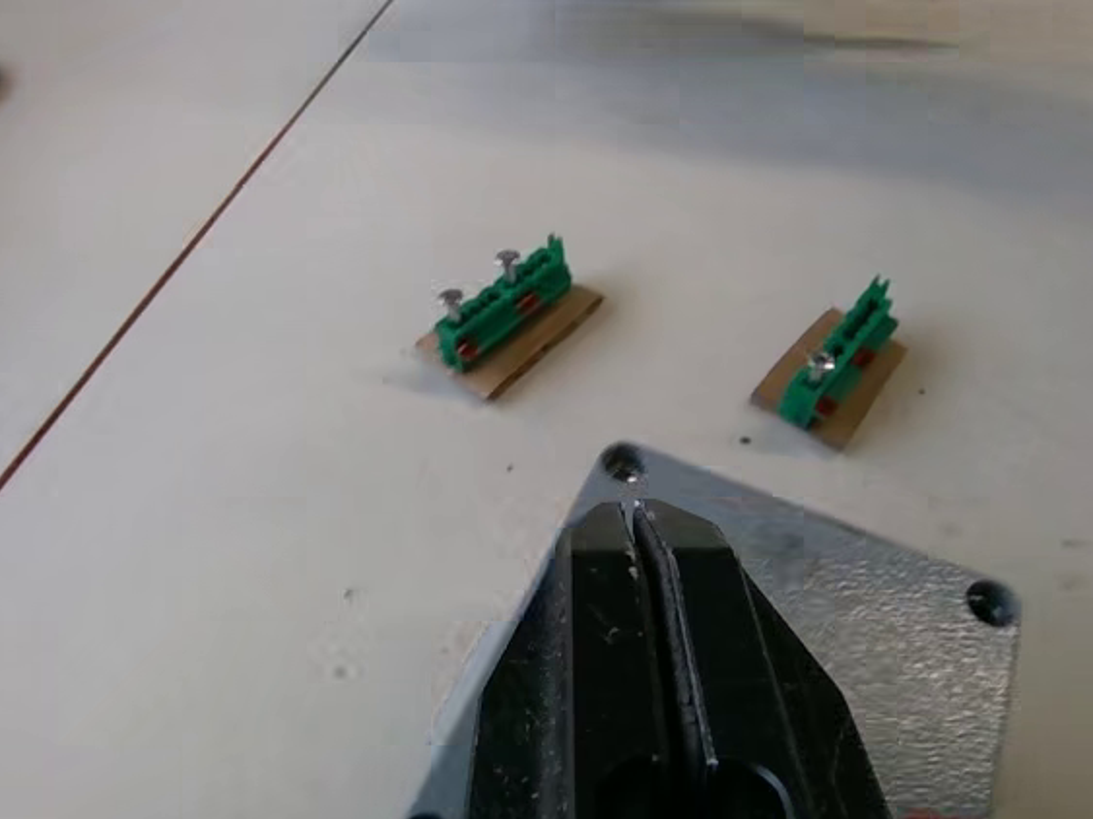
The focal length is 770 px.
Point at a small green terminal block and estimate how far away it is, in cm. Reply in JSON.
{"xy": [829, 377], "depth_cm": 19.5}
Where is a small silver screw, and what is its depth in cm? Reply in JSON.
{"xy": [505, 257], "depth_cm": 20.7}
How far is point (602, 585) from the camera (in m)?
0.072
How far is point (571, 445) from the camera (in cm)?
20.4
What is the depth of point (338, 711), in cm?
16.5
